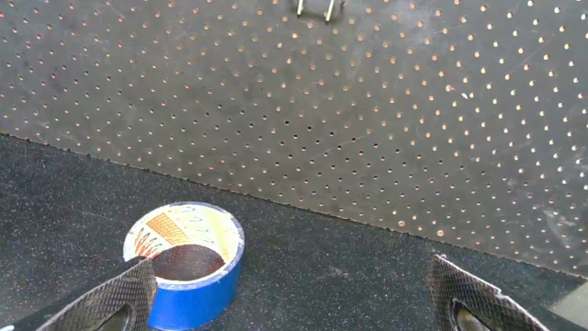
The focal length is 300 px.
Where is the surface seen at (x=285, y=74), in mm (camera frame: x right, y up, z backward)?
(-7, 99, -319)

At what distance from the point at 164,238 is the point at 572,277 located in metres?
0.50

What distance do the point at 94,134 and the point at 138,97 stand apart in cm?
8.1

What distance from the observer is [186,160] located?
0.37 metres

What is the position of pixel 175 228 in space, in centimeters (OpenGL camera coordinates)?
(-10.3, -5.3, -26.5)

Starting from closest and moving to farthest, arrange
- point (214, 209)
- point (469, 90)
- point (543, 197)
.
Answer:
point (214, 209)
point (469, 90)
point (543, 197)

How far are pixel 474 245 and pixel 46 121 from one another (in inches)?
21.96

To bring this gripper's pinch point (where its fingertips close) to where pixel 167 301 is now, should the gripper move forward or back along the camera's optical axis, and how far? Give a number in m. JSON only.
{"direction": "forward", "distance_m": 0.101}

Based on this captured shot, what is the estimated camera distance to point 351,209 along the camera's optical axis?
0.38m

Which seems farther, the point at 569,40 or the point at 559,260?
the point at 559,260

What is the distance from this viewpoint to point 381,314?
27.3cm

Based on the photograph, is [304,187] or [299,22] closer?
[299,22]

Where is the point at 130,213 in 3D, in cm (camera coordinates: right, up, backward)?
(-16.7, -4.7, -30.9)

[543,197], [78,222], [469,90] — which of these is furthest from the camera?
[543,197]

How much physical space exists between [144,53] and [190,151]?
0.12 m

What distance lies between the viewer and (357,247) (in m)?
0.34

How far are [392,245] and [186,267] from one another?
0.768 ft

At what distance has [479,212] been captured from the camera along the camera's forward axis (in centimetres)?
36.6

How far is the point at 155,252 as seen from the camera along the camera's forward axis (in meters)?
0.26

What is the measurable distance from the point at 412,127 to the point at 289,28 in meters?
0.17

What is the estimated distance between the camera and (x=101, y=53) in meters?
0.33

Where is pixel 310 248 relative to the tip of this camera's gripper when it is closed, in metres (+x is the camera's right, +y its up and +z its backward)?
(0.019, -0.056, -0.226)

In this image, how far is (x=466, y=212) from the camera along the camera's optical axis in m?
0.37

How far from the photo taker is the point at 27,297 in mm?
218

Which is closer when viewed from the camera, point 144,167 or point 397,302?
point 397,302

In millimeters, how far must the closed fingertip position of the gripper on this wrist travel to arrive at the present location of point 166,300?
143

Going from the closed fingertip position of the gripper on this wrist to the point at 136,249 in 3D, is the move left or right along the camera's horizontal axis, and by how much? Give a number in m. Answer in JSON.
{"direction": "left", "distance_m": 0.115}
